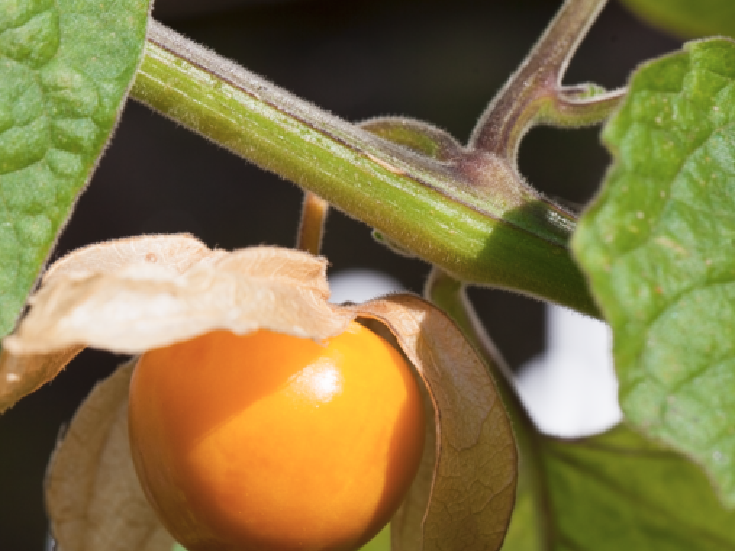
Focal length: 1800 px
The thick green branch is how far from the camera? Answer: Looks like 11.1 centimeters.
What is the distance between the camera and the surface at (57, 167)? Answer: Approximately 9.9 centimeters.
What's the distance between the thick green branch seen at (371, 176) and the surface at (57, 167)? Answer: Roughly 2.2 centimeters in a straight line.
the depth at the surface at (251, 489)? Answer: The depth is 10.8 centimeters.
